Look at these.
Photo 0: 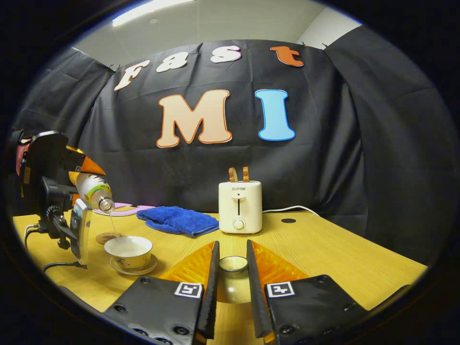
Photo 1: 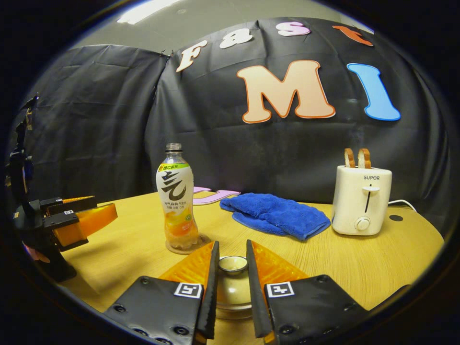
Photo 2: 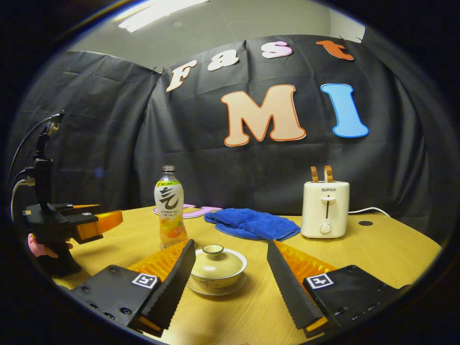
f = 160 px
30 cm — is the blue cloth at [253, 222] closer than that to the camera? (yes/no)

no

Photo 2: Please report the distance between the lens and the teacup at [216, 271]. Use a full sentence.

The teacup at [216, 271] sits 15.2 cm from the camera.

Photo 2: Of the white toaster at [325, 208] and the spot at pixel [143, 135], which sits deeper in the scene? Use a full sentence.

Of the two, the white toaster at [325, 208] and the spot at pixel [143, 135], the farther is the spot at pixel [143, 135].

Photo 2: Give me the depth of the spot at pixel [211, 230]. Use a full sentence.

The photo places the spot at pixel [211, 230] at a depth of 48.8 cm.

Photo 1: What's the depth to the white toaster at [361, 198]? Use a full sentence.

Measured from the camera, the white toaster at [361, 198] is 23.0 cm away.

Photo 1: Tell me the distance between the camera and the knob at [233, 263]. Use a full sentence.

The knob at [233, 263] appears at a camera distance of 11.3 cm.

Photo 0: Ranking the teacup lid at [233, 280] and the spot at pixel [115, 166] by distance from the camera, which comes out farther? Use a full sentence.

Of the teacup lid at [233, 280] and the spot at pixel [115, 166], the more remote from the camera is the spot at pixel [115, 166].

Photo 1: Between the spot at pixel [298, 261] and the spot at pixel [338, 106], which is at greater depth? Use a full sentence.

Of the spot at pixel [298, 261] and the spot at pixel [338, 106], the more remote from the camera is the spot at pixel [338, 106].

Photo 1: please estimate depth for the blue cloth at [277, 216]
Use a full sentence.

Seen from the camera, the blue cloth at [277, 216] lies at a depth of 36.3 cm.

